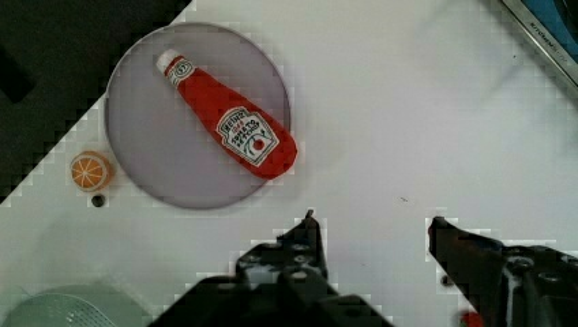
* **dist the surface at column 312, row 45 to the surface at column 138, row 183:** 11.0 inches
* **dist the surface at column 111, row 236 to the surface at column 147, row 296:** 3.6 inches
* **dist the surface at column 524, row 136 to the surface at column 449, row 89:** 4.7 inches
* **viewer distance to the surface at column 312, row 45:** 21.2 inches
